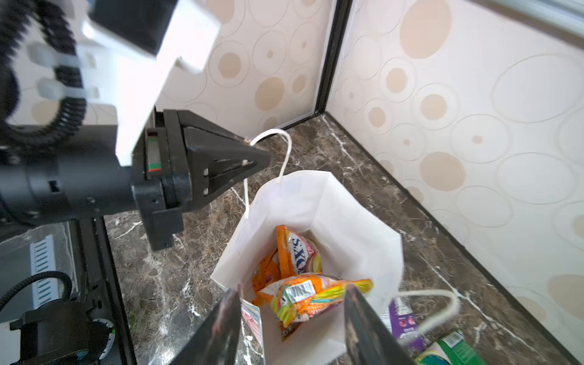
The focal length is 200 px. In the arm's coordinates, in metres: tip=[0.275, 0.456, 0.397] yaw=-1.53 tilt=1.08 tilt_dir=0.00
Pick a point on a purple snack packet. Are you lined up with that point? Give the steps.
Purple snack packet: at (398, 320)
Where the gripper would land, going straight down: (278, 317)
Error right in the picture ≈ 0.243 m
Error up in the picture ≈ 0.005 m
Picture right, in the arm's axes = (cos(yaw), sin(yaw)) = (cos(-1.53), sin(-1.53)) = (0.041, -0.999)
Picture up, in the arm's axes = (-sin(yaw), cos(yaw)) = (0.999, 0.041)
Move = error right × picture right + error up × picture up = 0.243 × (0.041, -0.999) + 0.005 × (0.999, 0.041) = (0.015, -0.243) m
Goal = tip + move = (0.275, 0.456) + (0.015, -0.243) = (0.290, 0.213) m
Distance to move = √(0.015² + (-0.243)²) = 0.243 m
Lined up (within 0.02 m)? 0.243 ≥ 0.02, so no
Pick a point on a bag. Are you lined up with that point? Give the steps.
Bag: at (305, 200)
Where the gripper would land, going straight down: (278, 317)
Error right in the picture ≈ 0.040 m
Error up in the picture ≈ 0.155 m
Picture right, in the arm's axes = (cos(yaw), sin(yaw)) = (cos(-1.53), sin(-1.53)) = (0.041, -0.999)
Picture up, in the arm's axes = (-sin(yaw), cos(yaw)) = (0.999, 0.041)
Move = error right × picture right + error up × picture up = 0.040 × (0.041, -0.999) + 0.155 × (0.999, 0.041) = (0.156, -0.034) m
Goal = tip + move = (0.275, 0.456) + (0.156, -0.034) = (0.431, 0.422) m
Distance to move = √(0.156² + (-0.034)²) = 0.160 m
Lined up (within 0.02 m)? 0.160 ≥ 0.02, so no
